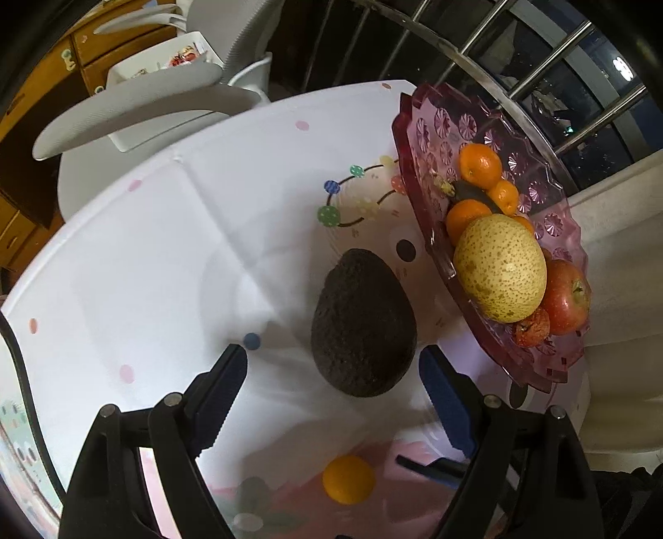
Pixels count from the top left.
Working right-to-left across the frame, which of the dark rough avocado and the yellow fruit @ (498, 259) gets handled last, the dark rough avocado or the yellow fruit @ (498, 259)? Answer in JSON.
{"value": "the dark rough avocado"}
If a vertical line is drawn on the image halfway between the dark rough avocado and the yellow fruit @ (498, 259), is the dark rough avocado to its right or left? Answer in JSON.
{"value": "left"}
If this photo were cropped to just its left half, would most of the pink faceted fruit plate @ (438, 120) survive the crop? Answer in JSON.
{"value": "no"}
